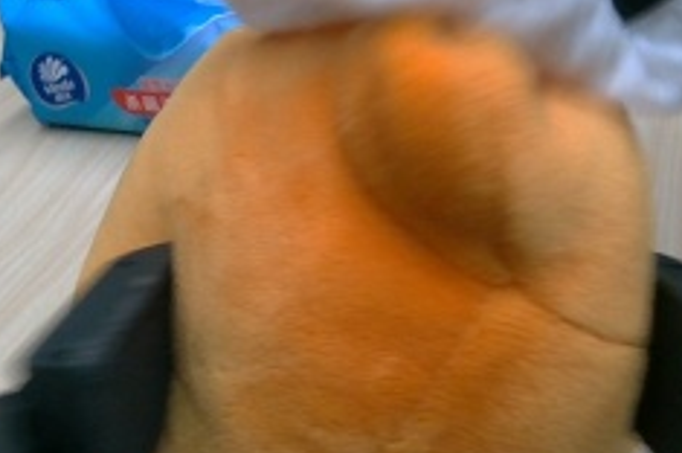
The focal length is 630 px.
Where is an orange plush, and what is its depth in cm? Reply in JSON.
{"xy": [390, 190], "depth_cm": 7.0}
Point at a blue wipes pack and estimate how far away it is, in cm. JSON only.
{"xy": [117, 15], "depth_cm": 28.6}
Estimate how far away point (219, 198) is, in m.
0.08
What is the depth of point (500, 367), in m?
0.07
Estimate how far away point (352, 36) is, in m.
0.09
